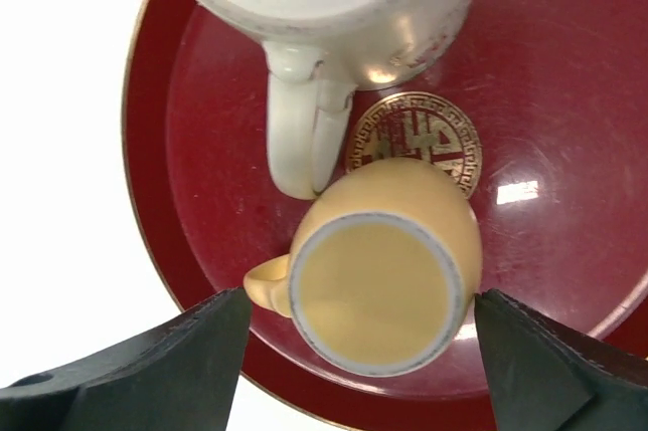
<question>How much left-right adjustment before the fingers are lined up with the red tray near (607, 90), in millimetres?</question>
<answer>Something like 118mm right.</answer>
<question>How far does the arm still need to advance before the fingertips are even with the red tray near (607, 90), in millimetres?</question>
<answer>108mm.</answer>
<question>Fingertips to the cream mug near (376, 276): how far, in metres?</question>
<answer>roughly 0.017m</answer>
